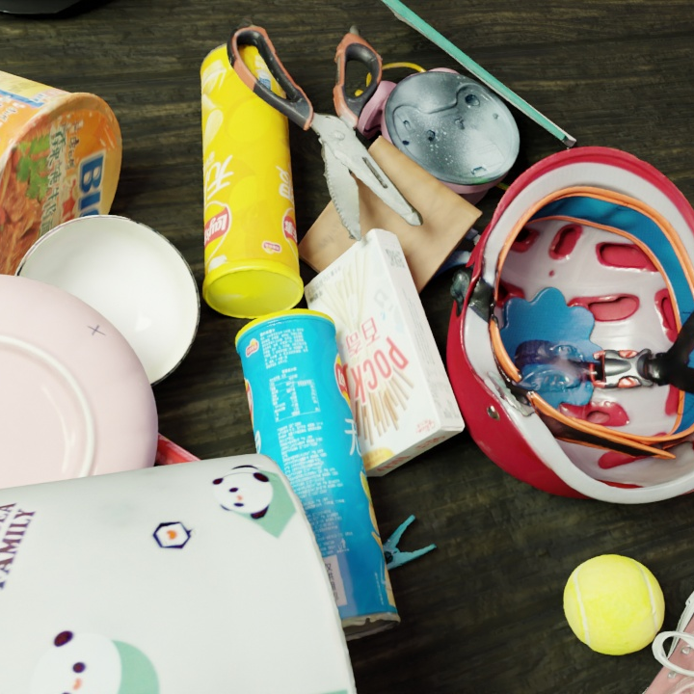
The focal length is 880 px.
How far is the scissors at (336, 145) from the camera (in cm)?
66.2
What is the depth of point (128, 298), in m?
0.55
